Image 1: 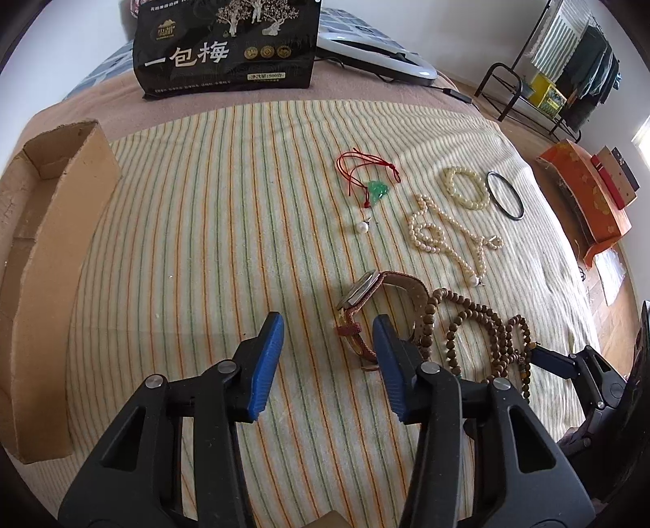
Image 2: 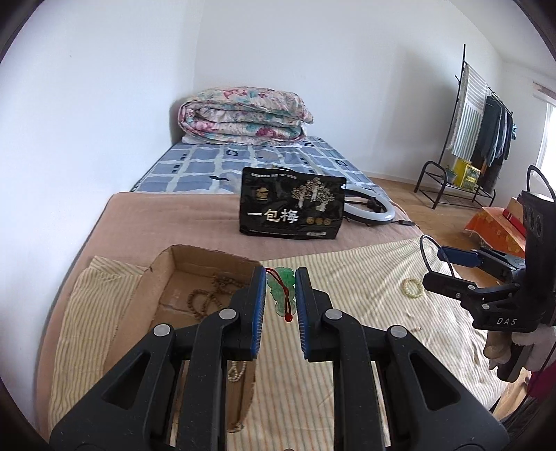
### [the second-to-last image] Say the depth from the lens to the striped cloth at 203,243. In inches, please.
6

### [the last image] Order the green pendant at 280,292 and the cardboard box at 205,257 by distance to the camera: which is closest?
green pendant

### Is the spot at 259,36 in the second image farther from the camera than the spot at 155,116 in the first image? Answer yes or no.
Yes

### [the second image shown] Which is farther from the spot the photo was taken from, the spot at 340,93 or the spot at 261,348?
spot at 340,93

